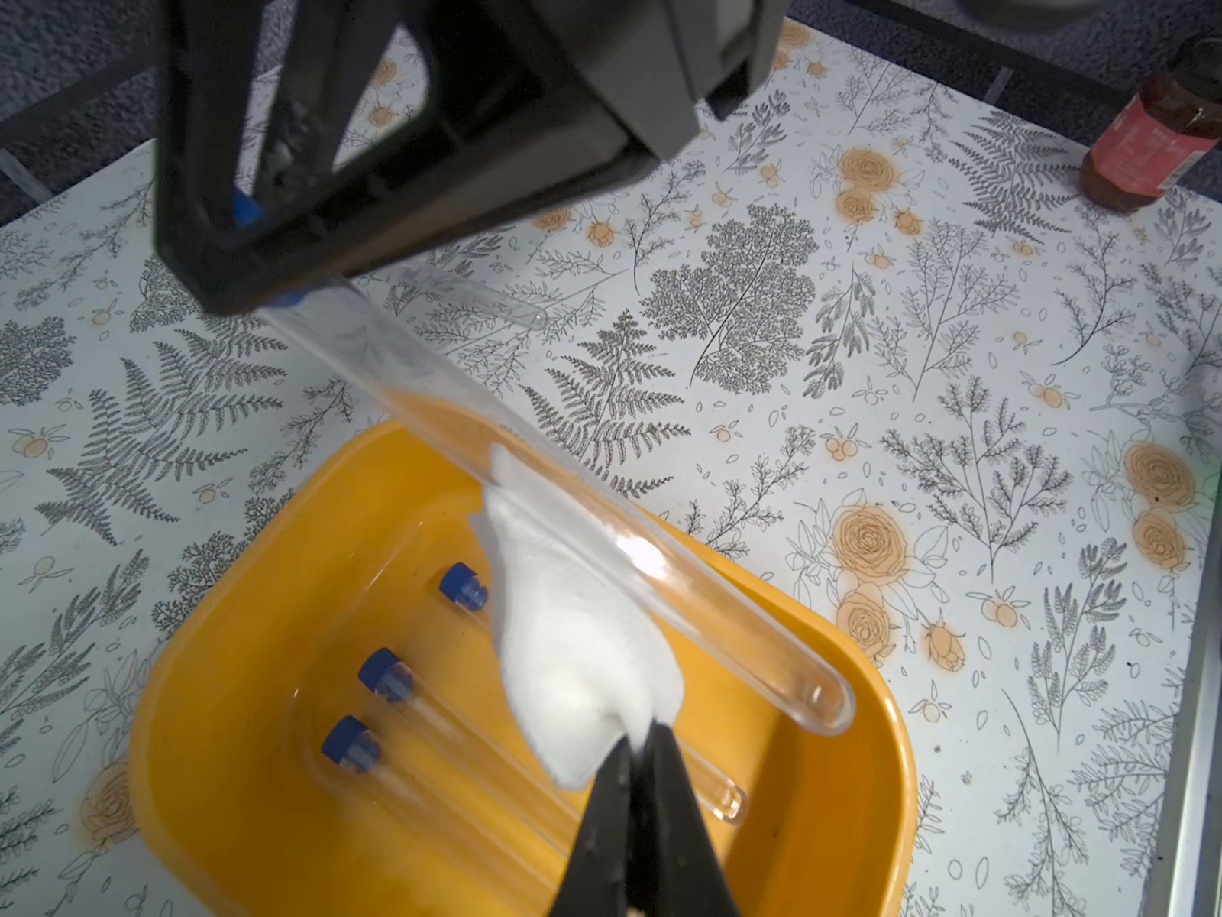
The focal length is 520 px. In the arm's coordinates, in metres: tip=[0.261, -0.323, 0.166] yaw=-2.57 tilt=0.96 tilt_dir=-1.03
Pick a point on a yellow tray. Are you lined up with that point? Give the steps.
Yellow tray: pixel (249, 636)
Where the gripper would land if lowered straight down: (622, 751)
Error right in the image ≈ -0.143 m
Error up in the image ≈ 0.037 m
Image right, in the arm's axes = (cos(yaw), sin(yaw)) = (cos(-2.57), sin(-2.57)) = (-0.841, -0.541)
Image up, in the arm's axes = (-sin(yaw), cos(yaw)) = (0.541, -0.841)
Move = error right × image right + error up × image up = -0.143 × (-0.841, -0.541) + 0.037 × (0.541, -0.841) = (0.140, 0.046) m
Goal = tip + move = (0.261, -0.323) + (0.140, 0.046) = (0.401, -0.277) m
Length of the move = √(0.140² + 0.046²) = 0.147 m
Lined up (within 0.02 m)? 0.147 ≥ 0.02, so no
